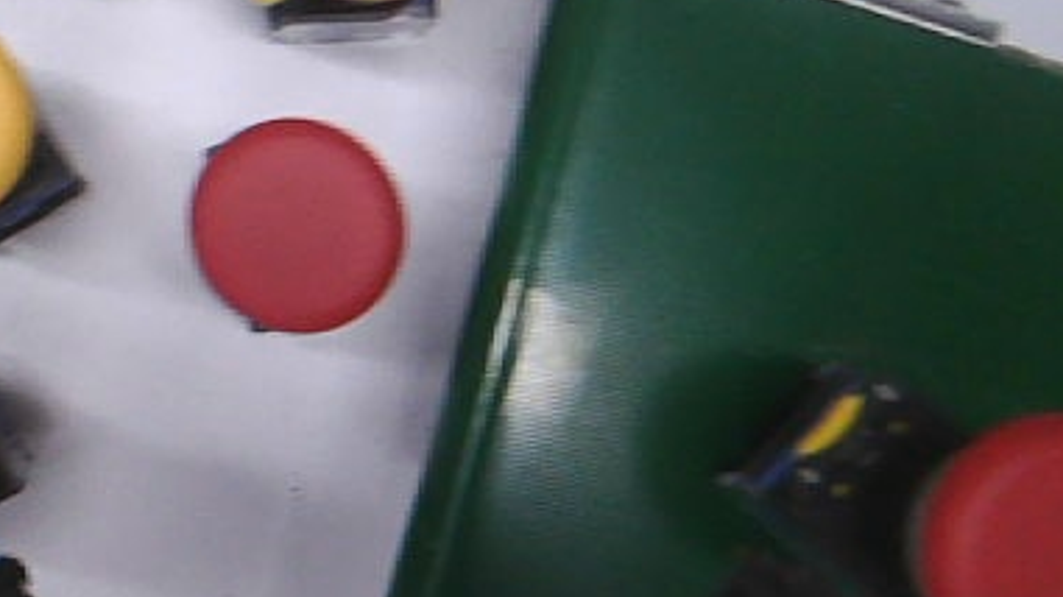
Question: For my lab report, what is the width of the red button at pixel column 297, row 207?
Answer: ~0.037m.

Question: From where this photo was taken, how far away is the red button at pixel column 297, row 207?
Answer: ~0.238m.

